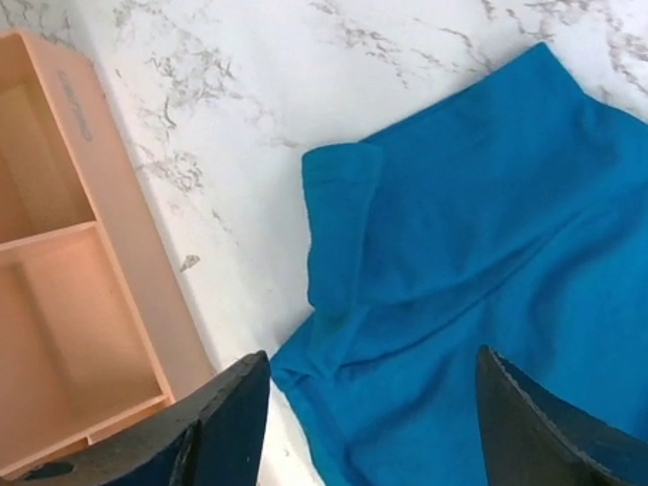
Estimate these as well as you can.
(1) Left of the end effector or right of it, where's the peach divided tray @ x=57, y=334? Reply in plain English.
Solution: The lateral correction needed for the peach divided tray @ x=57, y=334 is to the left.
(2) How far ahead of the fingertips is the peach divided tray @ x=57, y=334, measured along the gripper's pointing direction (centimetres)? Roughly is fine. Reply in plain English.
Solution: For the fingertips to be even with the peach divided tray @ x=57, y=334, the arm must advance 7 cm.
